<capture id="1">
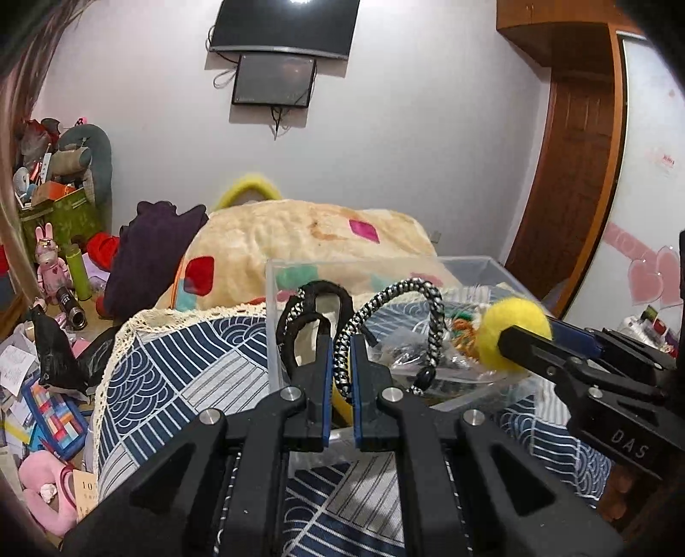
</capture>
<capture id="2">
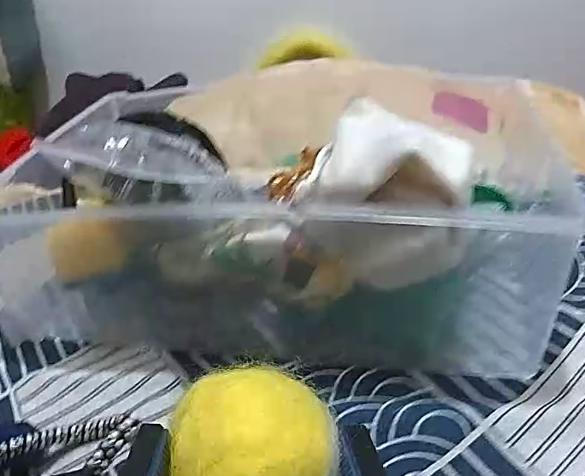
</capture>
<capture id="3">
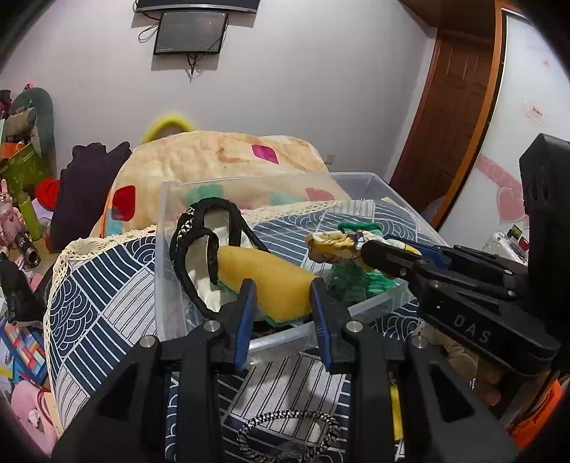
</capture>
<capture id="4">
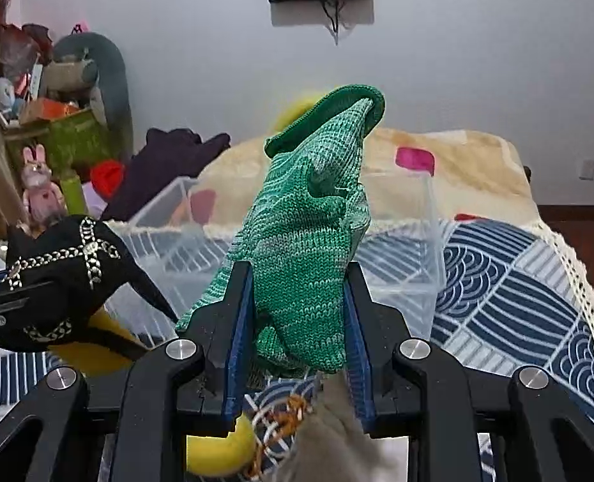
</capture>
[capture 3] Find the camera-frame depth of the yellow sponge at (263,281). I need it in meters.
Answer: The z-distance from the camera to the yellow sponge at (263,281) is 0.120 m.
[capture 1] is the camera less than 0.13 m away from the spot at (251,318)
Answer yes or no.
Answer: No
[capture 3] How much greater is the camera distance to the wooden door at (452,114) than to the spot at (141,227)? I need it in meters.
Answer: From the viewpoint, the wooden door at (452,114) is farther than the spot at (141,227) by approximately 0.914 m.
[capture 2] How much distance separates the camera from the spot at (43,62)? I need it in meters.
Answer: From where the picture was taken, the spot at (43,62) is about 1.623 m away.
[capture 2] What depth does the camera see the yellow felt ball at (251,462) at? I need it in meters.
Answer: Along the camera's viewing axis, the yellow felt ball at (251,462) is 0.097 m out.
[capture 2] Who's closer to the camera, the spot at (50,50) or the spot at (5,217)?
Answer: Of the two, the spot at (50,50) and the spot at (5,217), the one nearest the camera is the spot at (5,217).
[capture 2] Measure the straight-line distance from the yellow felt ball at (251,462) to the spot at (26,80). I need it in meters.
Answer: The estimated distance from the spot at (26,80) to the yellow felt ball at (251,462) is 1.797 m.
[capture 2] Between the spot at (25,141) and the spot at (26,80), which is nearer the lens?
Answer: Comparing the spot at (26,80) and the spot at (25,141), the smaller distance from the camera belongs to the spot at (25,141).
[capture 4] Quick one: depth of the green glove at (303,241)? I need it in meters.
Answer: Relative to the camera, the green glove at (303,241) sits at a depth of 0.110 m.
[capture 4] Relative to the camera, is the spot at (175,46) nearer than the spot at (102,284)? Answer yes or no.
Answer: No
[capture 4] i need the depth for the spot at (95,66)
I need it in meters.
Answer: As far as I can tell, the spot at (95,66) is 1.484 m from the camera.
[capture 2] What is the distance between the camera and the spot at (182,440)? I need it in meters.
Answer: The estimated depth of the spot at (182,440) from the camera is 0.106 m.
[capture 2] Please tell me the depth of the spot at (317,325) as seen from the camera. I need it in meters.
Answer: The camera sees the spot at (317,325) at a depth of 0.194 m.
